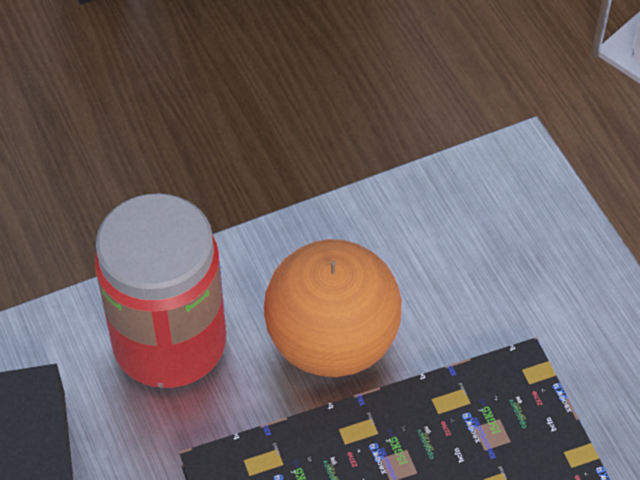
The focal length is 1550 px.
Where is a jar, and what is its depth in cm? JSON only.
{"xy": [161, 290], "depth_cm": 82.2}
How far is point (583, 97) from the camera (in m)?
2.194
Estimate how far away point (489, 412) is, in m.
0.878
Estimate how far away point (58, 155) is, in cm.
213.5
